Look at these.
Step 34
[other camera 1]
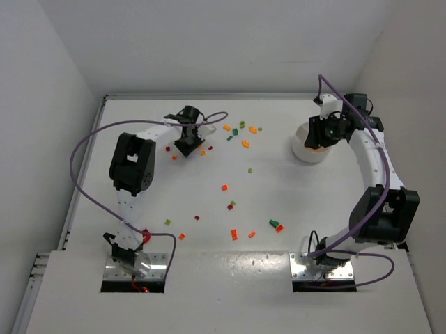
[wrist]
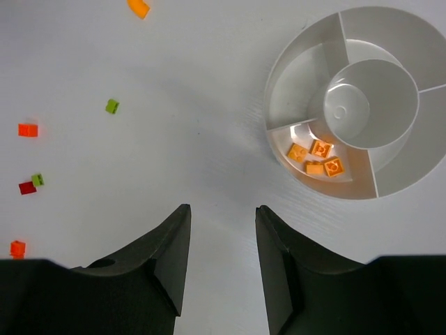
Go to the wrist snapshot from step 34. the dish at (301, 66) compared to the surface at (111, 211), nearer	The dish at (301, 66)
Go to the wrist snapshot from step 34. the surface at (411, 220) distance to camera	30.5 cm
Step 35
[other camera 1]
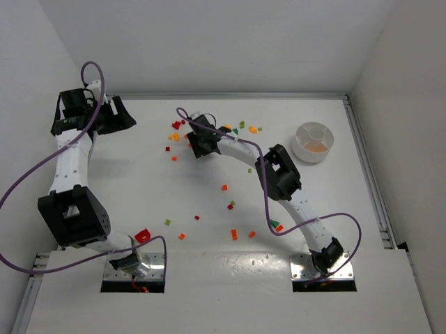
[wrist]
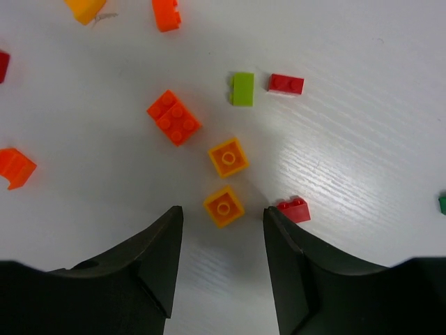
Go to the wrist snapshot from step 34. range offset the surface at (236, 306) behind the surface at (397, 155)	11.9 cm
